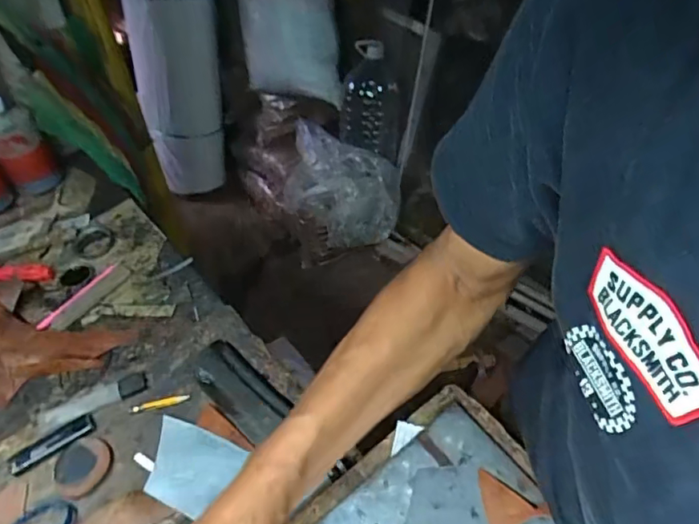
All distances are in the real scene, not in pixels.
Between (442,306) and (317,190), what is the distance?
53.13 inches

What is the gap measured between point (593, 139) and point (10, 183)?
845 millimetres

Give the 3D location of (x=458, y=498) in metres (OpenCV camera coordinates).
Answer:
(0.094, 0.205, 0.462)

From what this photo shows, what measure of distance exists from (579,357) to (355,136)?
1462mm

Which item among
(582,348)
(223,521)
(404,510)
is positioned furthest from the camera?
(404,510)

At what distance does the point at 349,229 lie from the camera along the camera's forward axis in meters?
1.62

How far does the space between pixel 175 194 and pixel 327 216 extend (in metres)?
0.74

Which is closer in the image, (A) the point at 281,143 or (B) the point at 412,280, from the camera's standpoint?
(B) the point at 412,280

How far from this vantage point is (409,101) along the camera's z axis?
170.9cm

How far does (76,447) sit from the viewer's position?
535mm

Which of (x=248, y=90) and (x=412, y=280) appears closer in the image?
(x=412, y=280)

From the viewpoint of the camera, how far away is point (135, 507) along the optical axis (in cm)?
50.2

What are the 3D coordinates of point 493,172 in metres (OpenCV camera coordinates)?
(0.087, -0.054, 0.318)

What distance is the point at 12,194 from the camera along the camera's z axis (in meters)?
0.81

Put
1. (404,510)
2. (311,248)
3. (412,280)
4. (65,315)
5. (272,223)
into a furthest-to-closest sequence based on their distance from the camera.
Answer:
(272,223) → (311,248) → (65,315) → (404,510) → (412,280)

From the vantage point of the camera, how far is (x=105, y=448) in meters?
0.53

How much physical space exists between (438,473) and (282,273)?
1434 mm

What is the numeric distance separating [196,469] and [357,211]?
1195 mm

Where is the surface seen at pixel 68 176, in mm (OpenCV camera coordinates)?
(-468, -143, 878)

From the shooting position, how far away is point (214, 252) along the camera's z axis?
7.073ft

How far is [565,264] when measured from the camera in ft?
0.92

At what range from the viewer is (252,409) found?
54.8cm

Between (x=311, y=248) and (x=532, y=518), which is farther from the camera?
(x=311, y=248)
